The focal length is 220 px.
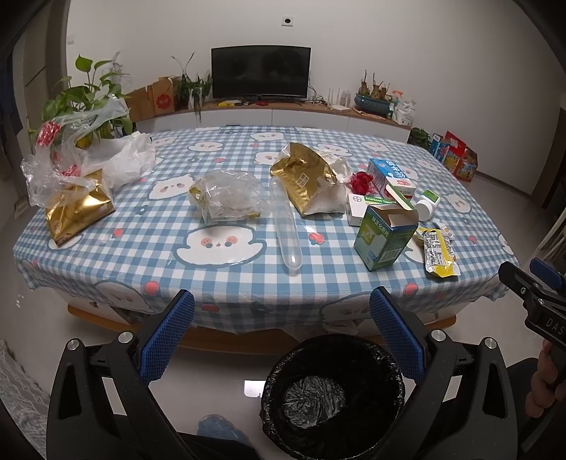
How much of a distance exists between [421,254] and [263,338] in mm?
392

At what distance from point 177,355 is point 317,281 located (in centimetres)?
58.1

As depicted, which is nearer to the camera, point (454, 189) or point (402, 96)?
point (454, 189)

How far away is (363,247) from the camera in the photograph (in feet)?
0.910

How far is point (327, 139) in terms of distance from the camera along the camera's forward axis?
607 millimetres

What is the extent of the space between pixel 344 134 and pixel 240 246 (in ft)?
1.896

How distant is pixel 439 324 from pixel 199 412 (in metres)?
0.762

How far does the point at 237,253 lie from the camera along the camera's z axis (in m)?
0.285

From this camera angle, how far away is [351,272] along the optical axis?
27.1 cm

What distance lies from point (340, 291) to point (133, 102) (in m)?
1.840

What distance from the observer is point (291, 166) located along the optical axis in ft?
1.329

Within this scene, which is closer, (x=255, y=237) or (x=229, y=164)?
(x=255, y=237)

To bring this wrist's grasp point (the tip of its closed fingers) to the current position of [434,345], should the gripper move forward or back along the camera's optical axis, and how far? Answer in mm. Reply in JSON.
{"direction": "back", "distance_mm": 73}

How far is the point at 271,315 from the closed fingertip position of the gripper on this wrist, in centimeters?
15.5

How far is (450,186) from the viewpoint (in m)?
0.489

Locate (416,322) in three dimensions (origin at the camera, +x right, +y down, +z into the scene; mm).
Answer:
(58, 38, 74)

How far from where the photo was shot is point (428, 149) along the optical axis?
1577mm

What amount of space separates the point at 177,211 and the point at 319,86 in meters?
1.634

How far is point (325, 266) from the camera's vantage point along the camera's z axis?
0.277m

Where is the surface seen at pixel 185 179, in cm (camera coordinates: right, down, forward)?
(-19.8, -11.0, 41.1)

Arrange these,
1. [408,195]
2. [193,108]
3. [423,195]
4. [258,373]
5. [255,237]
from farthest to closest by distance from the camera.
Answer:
[193,108], [258,373], [408,195], [423,195], [255,237]

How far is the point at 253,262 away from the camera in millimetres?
276

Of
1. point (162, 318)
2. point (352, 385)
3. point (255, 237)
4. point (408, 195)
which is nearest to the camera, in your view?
point (162, 318)

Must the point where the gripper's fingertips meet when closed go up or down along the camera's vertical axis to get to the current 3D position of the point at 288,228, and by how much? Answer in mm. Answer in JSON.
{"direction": "up", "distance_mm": 41}

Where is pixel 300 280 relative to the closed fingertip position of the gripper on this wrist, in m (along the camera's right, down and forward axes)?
(0.024, 0.024, 0.130)

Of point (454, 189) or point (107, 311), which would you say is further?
point (454, 189)

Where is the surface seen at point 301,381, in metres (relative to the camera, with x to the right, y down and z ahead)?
(0.059, 0.433, 0.526)
